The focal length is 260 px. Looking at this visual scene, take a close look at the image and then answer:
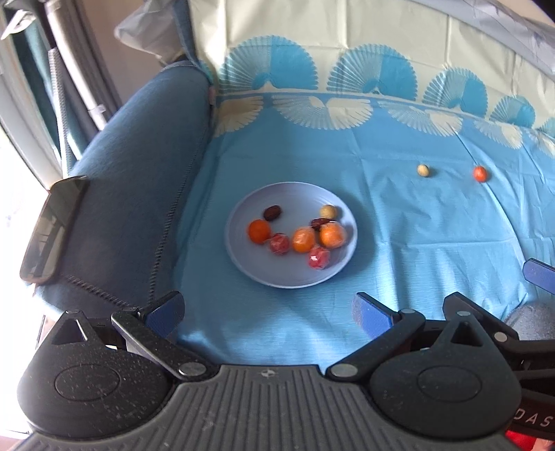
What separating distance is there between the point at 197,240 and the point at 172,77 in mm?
429

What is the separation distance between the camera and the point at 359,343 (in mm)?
295

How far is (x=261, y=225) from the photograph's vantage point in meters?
0.39

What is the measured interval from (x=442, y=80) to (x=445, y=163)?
0.31m

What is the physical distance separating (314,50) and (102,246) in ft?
2.08

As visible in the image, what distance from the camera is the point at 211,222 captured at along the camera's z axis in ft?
1.37

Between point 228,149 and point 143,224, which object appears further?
point 228,149

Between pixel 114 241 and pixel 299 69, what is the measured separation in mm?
590

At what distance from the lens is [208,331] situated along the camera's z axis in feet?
1.05

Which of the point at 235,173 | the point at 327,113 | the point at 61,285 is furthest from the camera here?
the point at 327,113

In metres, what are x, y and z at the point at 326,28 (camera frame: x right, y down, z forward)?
(0.140, -0.511, 0.490)

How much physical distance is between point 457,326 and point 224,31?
711 mm

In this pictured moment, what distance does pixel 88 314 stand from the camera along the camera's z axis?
0.713 ft

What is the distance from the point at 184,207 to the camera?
0.45 meters

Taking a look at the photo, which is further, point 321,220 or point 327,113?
point 327,113

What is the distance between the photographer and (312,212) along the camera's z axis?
417 millimetres

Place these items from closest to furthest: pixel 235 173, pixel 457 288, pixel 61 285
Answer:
pixel 61 285 → pixel 457 288 → pixel 235 173

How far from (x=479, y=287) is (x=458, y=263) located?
56 mm

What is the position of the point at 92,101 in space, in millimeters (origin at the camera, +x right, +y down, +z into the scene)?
(-545, -396, 575)

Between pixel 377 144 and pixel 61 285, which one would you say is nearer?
pixel 61 285

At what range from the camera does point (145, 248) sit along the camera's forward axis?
32.1cm

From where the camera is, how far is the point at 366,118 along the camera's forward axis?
578 millimetres

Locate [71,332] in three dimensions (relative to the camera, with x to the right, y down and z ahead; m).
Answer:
(-0.078, 0.040, 0.074)
